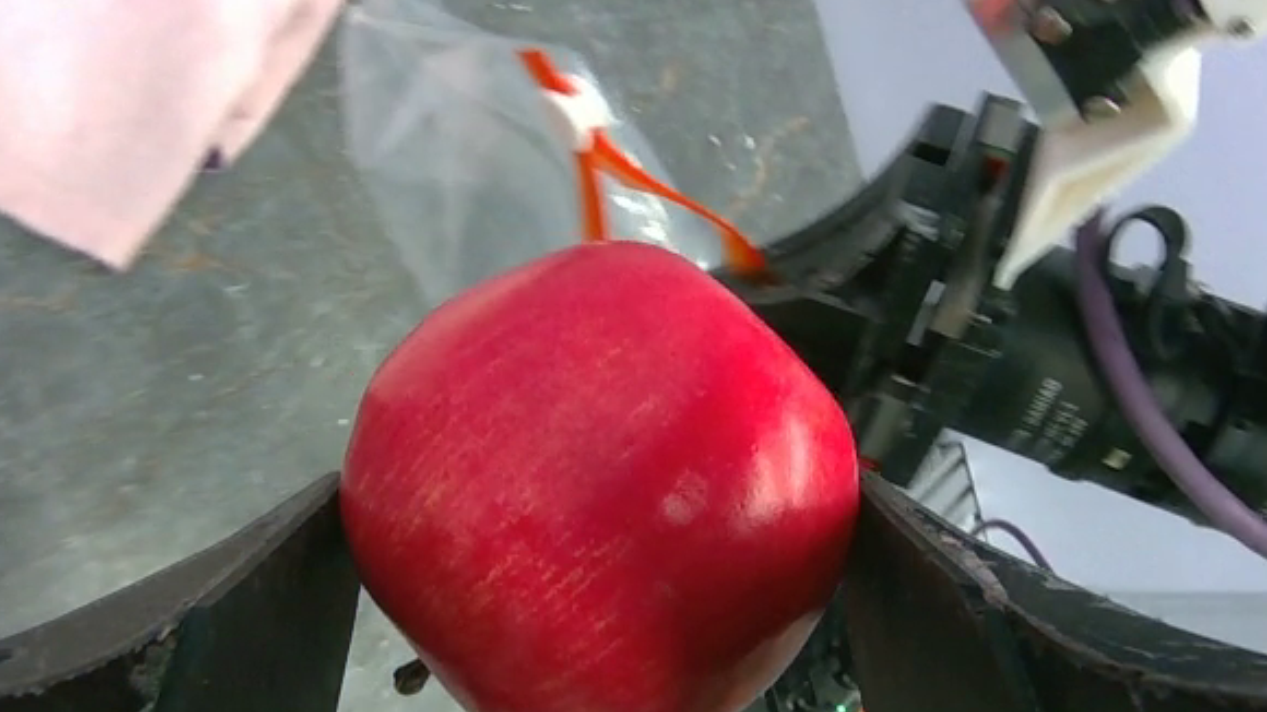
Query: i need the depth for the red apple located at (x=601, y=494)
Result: Roughly 104 mm.
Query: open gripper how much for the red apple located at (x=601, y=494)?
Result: Roughly 72 mm.
